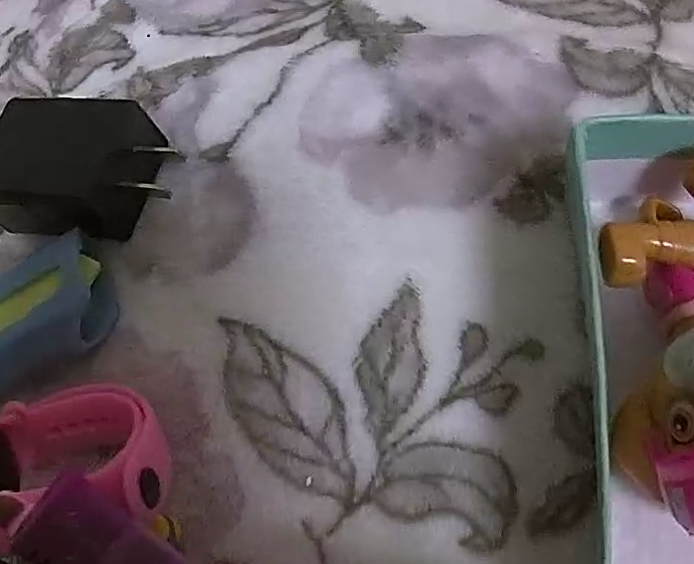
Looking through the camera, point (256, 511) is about 13.4 centimeters away.
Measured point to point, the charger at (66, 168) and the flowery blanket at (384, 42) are 10.0 centimeters apart.
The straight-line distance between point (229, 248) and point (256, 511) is 7.1 centimeters.
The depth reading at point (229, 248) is 16.6 centimeters.
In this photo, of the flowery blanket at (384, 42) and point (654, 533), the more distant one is the flowery blanket at (384, 42).
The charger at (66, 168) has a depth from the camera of 16.1 centimeters.
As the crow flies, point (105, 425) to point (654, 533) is 13.3 centimeters.
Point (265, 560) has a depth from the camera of 12.9 centimeters.
